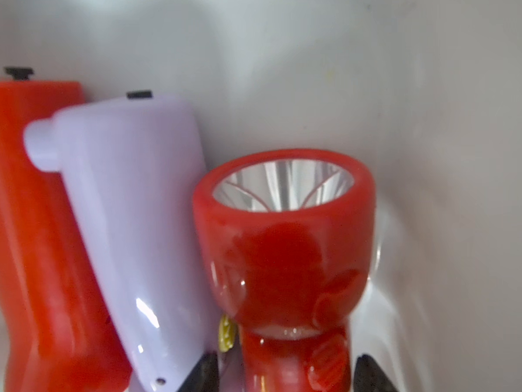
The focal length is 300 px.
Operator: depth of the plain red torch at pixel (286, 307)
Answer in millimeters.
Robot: Approx. 67 mm
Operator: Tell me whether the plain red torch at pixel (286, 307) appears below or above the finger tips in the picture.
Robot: Above
